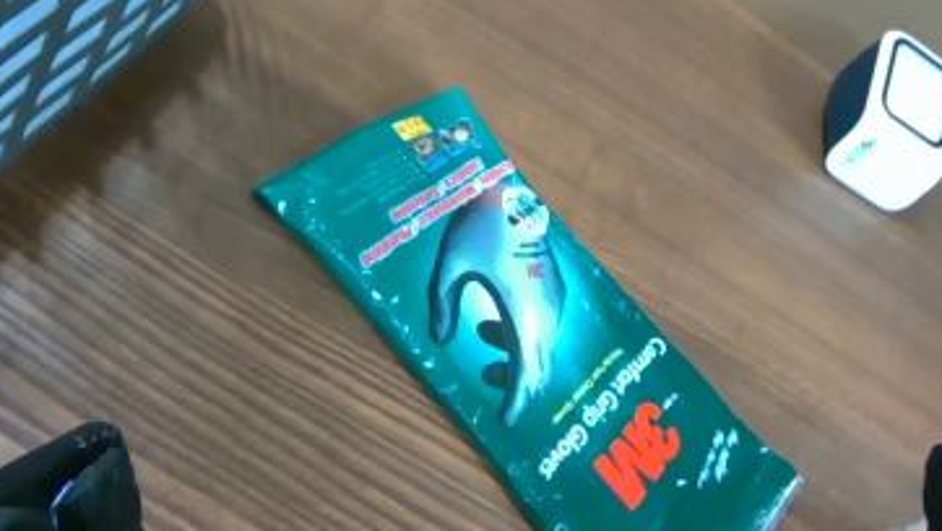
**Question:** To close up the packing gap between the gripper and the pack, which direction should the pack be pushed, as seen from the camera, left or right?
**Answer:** left

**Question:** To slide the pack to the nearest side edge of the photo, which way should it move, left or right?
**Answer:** right

